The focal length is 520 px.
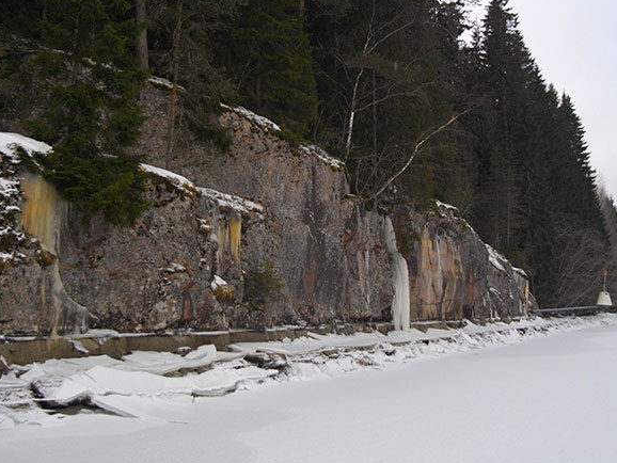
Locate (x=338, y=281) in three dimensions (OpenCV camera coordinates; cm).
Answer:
(88, 143, 1508)

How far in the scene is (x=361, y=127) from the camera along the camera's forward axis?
2015cm

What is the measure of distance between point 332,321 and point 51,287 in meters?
8.77

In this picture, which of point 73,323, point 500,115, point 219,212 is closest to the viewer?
point 73,323

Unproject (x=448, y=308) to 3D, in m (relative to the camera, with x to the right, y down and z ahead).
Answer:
(6.00, 3.30, 22.35)

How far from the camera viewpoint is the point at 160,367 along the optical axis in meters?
7.49

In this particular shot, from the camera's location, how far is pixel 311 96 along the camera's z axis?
1608cm

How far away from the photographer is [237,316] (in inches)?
431

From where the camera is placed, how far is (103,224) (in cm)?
819

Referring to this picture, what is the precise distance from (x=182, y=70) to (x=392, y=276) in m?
9.71

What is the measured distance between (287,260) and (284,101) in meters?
5.36

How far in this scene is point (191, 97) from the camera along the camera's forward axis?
40.7 feet

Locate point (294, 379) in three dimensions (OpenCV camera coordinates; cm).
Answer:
(-24, 247, 875)

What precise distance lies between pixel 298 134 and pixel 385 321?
7.09 metres

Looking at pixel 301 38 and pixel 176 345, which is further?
pixel 301 38

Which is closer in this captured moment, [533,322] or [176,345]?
[176,345]

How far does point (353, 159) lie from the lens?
60.7ft

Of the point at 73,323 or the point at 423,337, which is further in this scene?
the point at 423,337

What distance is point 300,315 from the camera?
43.8 feet

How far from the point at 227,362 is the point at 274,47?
10193mm

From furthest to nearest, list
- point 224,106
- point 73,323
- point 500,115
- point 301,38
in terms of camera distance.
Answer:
point 500,115 > point 301,38 > point 224,106 > point 73,323

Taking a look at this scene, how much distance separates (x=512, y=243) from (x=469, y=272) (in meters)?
15.4

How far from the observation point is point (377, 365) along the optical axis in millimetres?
11063
